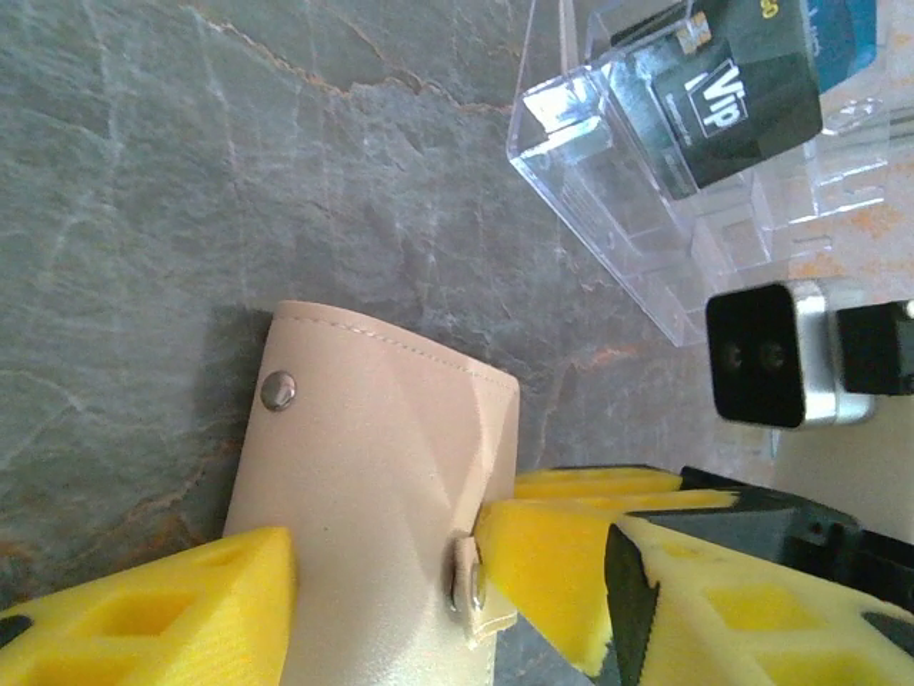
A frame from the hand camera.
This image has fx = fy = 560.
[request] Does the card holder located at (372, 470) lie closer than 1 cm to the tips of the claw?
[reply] no
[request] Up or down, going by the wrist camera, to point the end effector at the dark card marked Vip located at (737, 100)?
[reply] up
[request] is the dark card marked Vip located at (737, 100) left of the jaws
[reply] no
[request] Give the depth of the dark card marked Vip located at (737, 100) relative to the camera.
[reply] approx. 19.2 cm
